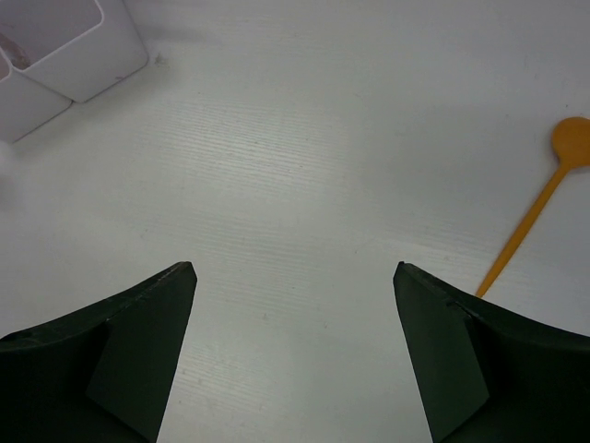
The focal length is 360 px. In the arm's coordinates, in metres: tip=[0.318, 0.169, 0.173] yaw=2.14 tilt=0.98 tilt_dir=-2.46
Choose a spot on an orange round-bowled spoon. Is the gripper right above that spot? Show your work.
Orange round-bowled spoon: at (570, 138)
Spot straight below the gripper: (328, 265)
Gap right in the image ≈ 0.196 m
Gap up in the image ≈ 0.098 m
Image right, in the arm's axes = (cos(yaw), sin(yaw)) = (cos(2.14), sin(2.14)) = (-0.539, 0.842)
Image up, in the arm's axes = (-sin(yaw), cos(yaw)) = (-0.842, -0.539)
Move = gap right × image right + gap up × image up = 0.196 × (-0.539, 0.842) + 0.098 × (-0.842, -0.539) = (-0.188, 0.112) m
Target = tip + move = (0.318, 0.169) + (-0.188, 0.112) = (0.130, 0.281) m
Distance to move = √((-0.188)² + 0.112²) = 0.219 m
Lined up (within 0.02 m)? 0.219 ≥ 0.02, so no
